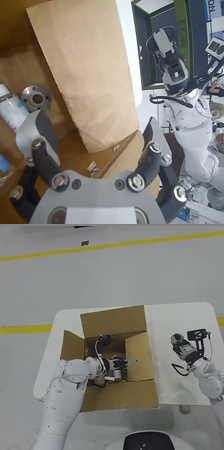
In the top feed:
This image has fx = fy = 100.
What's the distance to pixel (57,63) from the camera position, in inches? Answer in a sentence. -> Seen from the camera, pixel (57,63) lies at a depth of 5.0 inches.
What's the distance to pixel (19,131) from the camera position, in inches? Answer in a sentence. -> Seen from the camera, pixel (19,131) lies at a depth of 2.9 inches.
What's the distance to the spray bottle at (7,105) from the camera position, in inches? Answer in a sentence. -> Seen from the camera, the spray bottle at (7,105) lies at a depth of 5.5 inches.
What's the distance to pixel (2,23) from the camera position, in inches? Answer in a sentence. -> Seen from the camera, pixel (2,23) lies at a depth of 3.6 inches.
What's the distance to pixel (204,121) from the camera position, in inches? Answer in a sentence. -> Seen from the camera, pixel (204,121) lies at a depth of 12.5 inches.
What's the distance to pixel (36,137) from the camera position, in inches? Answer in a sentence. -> Seen from the camera, pixel (36,137) lies at a depth of 3.0 inches.
